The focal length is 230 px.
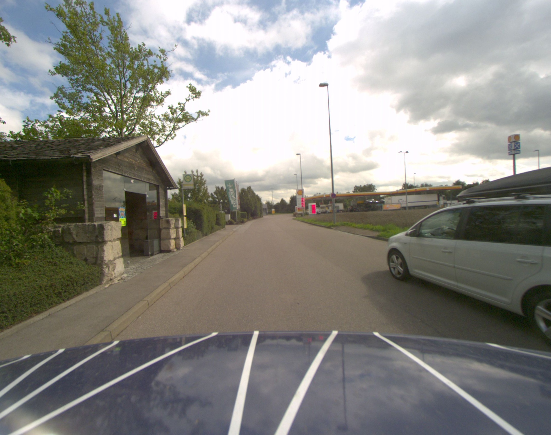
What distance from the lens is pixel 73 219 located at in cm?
449

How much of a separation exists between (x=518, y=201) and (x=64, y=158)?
8.12 meters

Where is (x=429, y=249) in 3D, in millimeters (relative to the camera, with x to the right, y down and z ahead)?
(2764, 568, 4474)

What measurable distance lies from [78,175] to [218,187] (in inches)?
1576

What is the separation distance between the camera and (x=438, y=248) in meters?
4.18

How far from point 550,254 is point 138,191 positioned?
10486mm

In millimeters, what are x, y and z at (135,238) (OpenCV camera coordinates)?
(-5566, 823, 8780)

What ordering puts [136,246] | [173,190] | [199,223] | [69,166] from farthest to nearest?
[199,223] → [173,190] → [136,246] → [69,166]

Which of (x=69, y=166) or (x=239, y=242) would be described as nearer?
(x=69, y=166)

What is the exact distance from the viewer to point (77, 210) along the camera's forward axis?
4.47 meters

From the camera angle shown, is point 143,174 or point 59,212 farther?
point 143,174

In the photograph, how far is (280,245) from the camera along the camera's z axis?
11.4 metres

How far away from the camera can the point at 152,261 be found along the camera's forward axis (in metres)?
7.69

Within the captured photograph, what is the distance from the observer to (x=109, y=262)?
461 cm

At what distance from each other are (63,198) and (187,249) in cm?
574

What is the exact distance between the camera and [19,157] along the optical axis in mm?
4796

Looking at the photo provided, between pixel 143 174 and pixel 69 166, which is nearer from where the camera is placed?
pixel 69 166

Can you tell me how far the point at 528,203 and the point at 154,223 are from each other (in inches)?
385

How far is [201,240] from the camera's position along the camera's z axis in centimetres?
1263

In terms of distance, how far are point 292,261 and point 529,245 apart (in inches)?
226

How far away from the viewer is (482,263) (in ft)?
11.0

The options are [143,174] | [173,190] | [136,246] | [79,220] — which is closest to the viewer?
[79,220]

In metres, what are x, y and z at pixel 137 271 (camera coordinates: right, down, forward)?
(-3.92, 1.53, 6.31)
